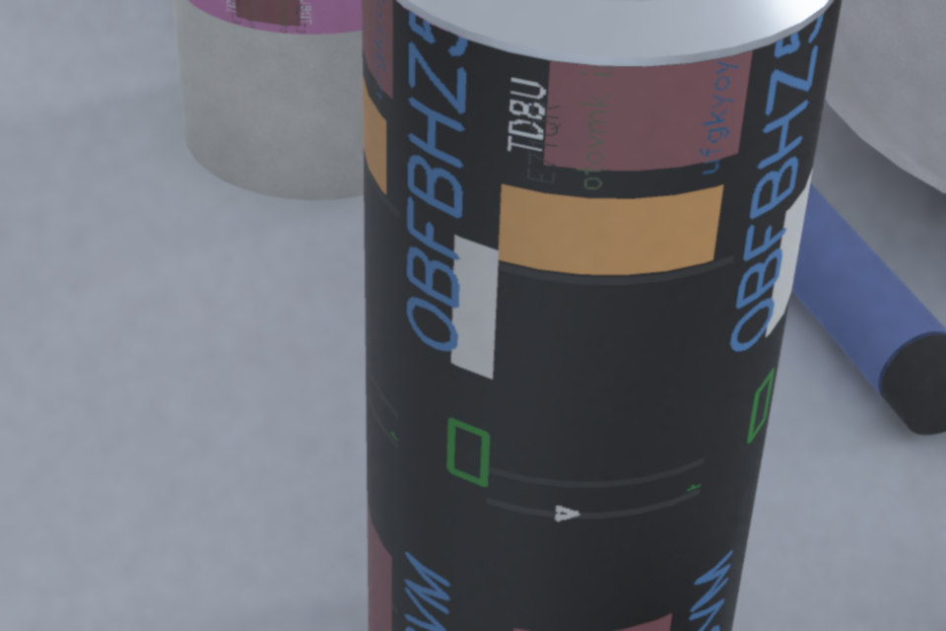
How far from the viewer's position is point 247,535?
0.31 m

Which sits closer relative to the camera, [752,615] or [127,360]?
[752,615]

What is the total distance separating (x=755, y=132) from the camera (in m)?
0.19

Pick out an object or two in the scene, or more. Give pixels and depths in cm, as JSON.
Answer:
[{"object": "marker", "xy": [872, 316], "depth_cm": 33.3}]

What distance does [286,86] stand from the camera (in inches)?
14.43

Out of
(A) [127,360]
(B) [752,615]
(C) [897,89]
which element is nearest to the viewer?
(B) [752,615]

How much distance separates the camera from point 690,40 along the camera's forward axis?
0.585ft

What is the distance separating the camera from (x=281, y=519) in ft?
1.01

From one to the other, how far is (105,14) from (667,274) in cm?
28.1

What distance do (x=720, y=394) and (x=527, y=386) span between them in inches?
0.94

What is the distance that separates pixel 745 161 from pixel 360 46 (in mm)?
184

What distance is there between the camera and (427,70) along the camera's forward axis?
0.615 ft

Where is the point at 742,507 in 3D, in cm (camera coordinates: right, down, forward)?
(3.5, 2.5, 23.3)

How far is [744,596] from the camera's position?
0.977 feet

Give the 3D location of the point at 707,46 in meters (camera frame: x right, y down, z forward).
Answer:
(0.023, -0.027, 0.179)

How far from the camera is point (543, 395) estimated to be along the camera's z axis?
20.5 cm
